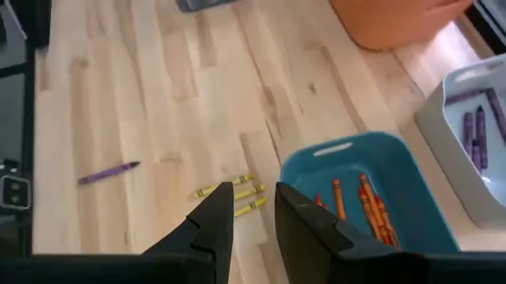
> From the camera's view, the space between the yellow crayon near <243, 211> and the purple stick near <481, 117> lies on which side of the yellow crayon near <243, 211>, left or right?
right
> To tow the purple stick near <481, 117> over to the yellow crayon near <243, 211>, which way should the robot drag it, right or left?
left
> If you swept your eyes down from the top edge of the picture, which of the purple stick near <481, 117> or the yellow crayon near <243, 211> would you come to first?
the purple stick
